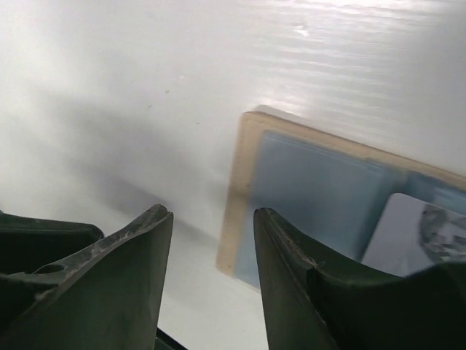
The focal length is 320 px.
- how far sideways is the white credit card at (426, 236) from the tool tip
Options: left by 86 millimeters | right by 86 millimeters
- right by 86 millimeters
